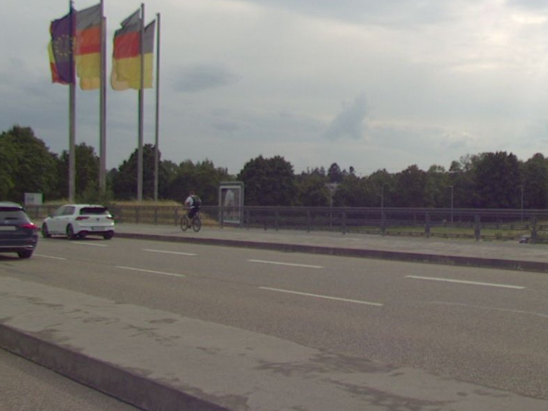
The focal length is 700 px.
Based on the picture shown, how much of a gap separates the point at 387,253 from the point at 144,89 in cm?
5643

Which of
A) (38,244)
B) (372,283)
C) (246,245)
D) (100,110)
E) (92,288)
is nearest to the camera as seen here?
(92,288)

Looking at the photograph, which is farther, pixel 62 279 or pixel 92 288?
pixel 62 279

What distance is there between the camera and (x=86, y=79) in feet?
221

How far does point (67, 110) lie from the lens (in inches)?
2732

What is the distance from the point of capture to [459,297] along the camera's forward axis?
11350 millimetres

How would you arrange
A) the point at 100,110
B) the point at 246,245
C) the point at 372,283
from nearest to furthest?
1. the point at 372,283
2. the point at 246,245
3. the point at 100,110

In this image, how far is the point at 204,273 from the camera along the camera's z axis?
1601 centimetres

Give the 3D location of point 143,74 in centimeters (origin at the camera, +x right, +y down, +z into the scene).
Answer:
(-1265, -1264, 7228)

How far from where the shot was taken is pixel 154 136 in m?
72.7

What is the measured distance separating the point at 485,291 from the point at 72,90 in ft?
217

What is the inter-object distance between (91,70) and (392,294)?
60.6 metres

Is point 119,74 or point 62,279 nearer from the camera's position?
point 62,279

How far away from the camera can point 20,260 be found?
19731mm

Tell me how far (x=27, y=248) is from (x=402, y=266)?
29.2ft

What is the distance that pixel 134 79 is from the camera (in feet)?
228

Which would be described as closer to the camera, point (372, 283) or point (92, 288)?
point (92, 288)

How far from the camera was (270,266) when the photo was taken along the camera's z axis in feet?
59.4

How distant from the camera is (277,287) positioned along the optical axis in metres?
12.9

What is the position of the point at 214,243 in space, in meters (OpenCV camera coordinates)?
(-2.09, 1.35, 26.69)

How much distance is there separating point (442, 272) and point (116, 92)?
2498 inches

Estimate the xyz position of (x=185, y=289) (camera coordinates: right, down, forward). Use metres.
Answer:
(-1.47, 1.40, 12.50)

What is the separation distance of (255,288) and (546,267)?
23.6 ft
